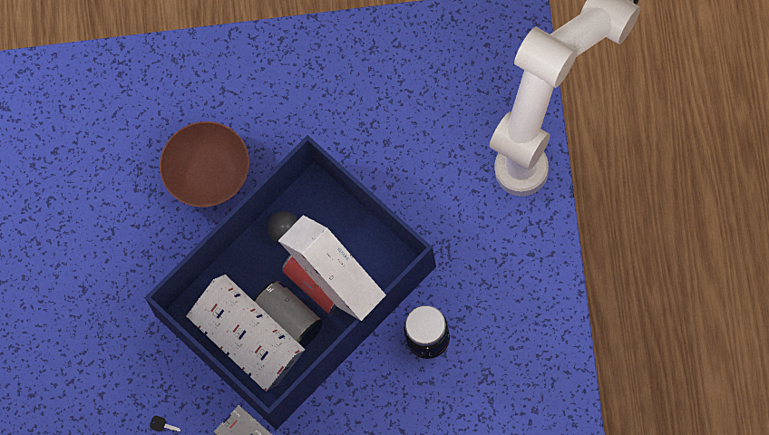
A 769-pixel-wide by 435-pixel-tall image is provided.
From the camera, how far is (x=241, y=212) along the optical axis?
472.9 centimetres

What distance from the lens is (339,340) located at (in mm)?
4622

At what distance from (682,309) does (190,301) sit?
1222 millimetres

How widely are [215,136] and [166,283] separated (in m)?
0.32

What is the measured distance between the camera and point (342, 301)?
15.112ft

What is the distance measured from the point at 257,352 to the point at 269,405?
0.355ft

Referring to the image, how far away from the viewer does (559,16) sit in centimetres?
576.5

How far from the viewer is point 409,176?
15.836ft

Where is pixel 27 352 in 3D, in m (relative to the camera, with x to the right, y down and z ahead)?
(-0.625, 0.237, 4.779)

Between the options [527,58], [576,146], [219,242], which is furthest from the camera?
[576,146]

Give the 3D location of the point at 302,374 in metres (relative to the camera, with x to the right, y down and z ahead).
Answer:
(-0.139, 0.266, 4.608)

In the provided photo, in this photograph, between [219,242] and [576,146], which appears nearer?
[219,242]

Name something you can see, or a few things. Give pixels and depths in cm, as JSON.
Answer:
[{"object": "jar", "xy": [426, 332], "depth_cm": 464.2}, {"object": "box", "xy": [245, 333], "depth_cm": 466.8}]

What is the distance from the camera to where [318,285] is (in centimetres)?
467.0

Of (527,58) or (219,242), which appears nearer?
(527,58)

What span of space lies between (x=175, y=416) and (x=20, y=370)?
0.947 ft

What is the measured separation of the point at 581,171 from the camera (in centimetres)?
565.9

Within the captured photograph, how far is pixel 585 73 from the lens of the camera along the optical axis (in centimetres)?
572.2
